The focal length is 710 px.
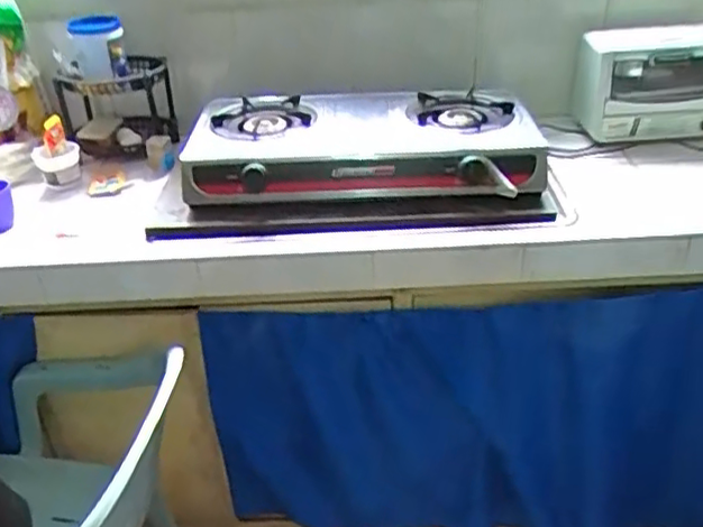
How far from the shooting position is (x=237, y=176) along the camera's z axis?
130.3 centimetres

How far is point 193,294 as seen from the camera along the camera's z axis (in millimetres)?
1308

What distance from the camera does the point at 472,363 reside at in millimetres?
1447

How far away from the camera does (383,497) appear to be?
64.18 inches

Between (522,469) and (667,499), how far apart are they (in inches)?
14.71

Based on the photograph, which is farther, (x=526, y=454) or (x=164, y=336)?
(x=526, y=454)

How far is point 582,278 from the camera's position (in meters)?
1.31

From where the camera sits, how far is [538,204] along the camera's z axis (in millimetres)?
1272

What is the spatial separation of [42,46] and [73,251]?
0.49 meters

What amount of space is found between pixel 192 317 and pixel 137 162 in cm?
40.7

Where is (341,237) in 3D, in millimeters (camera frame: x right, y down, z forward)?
(-17, -48, 1291)

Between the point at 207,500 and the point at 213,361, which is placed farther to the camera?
the point at 207,500

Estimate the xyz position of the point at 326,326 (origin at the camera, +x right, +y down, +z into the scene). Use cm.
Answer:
(-4.9, 12.4, 138.1)

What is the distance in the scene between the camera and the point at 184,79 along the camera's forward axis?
159.8 centimetres

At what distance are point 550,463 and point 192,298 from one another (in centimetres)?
90.9

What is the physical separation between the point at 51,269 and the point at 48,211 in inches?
6.57

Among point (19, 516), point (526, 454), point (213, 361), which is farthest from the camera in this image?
point (526, 454)

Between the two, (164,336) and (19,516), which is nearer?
(19,516)

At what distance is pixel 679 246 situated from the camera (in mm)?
1284

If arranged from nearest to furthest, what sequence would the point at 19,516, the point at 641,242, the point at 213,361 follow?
1. the point at 19,516
2. the point at 641,242
3. the point at 213,361

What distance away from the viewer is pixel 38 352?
139.7cm

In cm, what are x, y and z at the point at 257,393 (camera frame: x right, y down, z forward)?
(-19.6, 27.1, 148.1)

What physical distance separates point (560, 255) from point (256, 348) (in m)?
0.61
